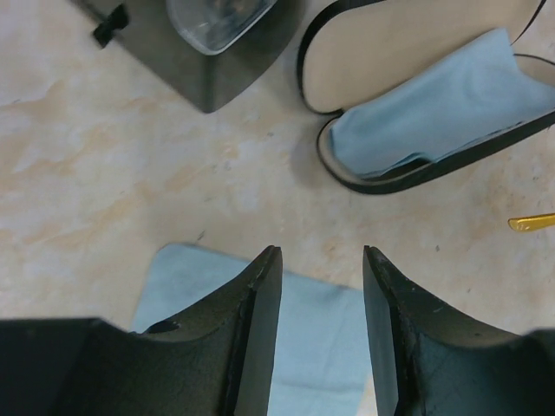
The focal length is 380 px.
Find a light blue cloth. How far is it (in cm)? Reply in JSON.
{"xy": [473, 97], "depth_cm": 20.4}
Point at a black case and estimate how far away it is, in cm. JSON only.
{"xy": [431, 25], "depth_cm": 18.6}
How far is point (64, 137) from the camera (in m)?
0.171
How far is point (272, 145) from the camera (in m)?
0.202
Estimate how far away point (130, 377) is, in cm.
3.8
